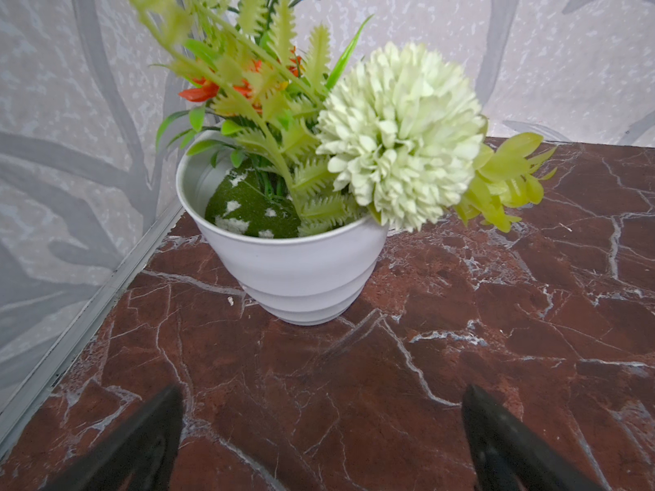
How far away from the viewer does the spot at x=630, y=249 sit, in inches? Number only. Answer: 9.9
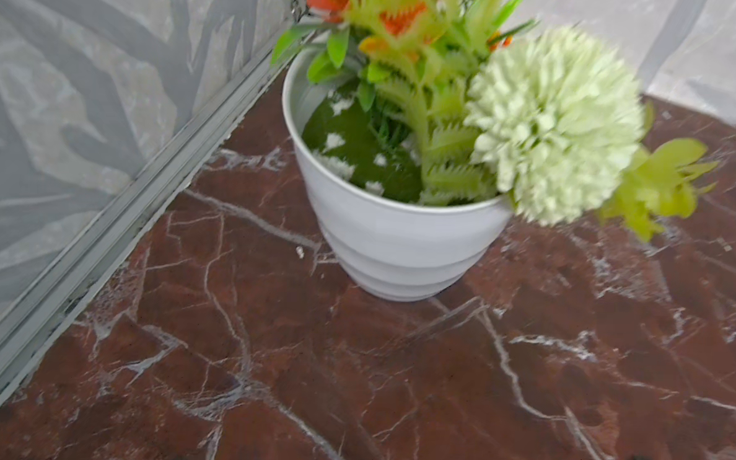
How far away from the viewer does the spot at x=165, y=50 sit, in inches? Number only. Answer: 14.8
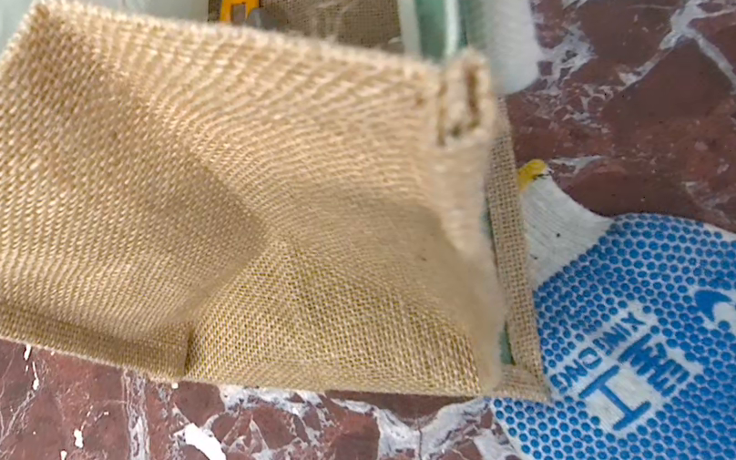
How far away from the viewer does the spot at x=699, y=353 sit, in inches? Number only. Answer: 12.3
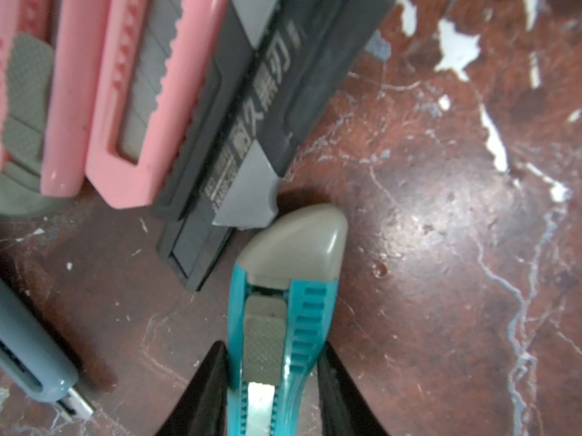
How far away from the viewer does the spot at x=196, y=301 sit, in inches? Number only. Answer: 3.8
